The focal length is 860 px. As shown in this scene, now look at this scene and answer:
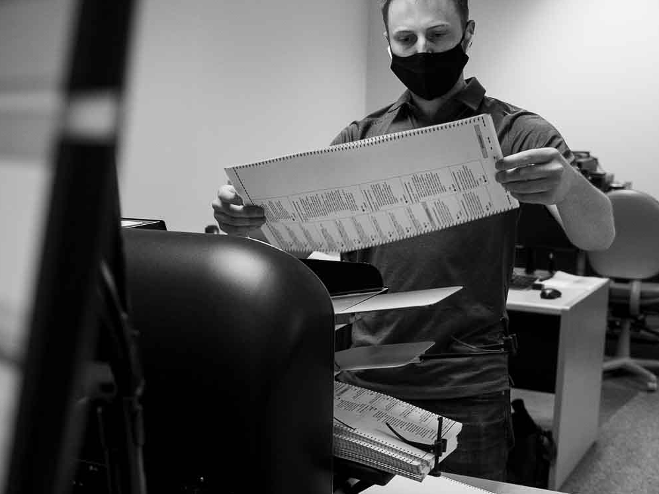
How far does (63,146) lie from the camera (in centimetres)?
32

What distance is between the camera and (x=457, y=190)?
4.18 feet

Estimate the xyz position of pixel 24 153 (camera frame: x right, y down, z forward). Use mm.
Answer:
(-127, -39, 353)

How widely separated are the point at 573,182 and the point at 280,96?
3997mm

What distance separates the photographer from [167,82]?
161 inches

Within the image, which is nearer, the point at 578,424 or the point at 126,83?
the point at 126,83

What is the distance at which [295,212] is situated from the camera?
1.36 m

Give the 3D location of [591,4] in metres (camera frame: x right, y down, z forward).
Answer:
(1.77, -1.63, 6.19)

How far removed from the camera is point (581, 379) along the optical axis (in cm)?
343

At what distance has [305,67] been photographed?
561 centimetres

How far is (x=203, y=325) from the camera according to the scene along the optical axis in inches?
37.9

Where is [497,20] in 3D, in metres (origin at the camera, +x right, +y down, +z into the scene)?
(1.19, -1.61, 6.46)

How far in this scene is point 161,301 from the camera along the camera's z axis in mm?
984

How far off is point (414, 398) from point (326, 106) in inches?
178

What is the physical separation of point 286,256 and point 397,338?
76 cm

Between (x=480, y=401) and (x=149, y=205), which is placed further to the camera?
(x=149, y=205)

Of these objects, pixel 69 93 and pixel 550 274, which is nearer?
pixel 69 93

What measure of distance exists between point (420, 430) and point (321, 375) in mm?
190

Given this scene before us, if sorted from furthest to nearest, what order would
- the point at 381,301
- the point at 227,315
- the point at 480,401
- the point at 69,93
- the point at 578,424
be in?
the point at 578,424 > the point at 480,401 > the point at 381,301 > the point at 227,315 > the point at 69,93

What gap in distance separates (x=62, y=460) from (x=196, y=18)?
4.22 meters

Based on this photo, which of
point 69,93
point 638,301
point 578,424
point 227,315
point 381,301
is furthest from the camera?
point 638,301

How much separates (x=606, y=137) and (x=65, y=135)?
245 inches

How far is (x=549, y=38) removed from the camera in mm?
6322
